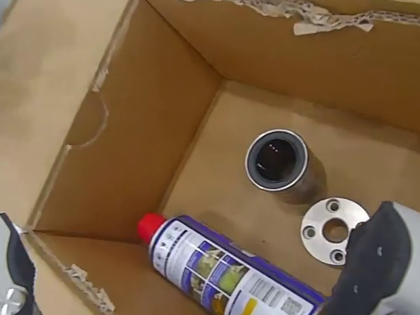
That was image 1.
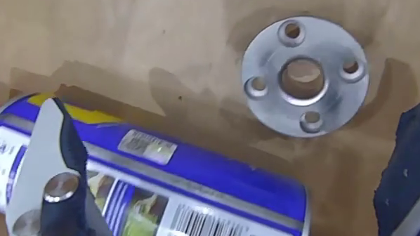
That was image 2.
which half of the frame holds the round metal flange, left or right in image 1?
right
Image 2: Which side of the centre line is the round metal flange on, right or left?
right
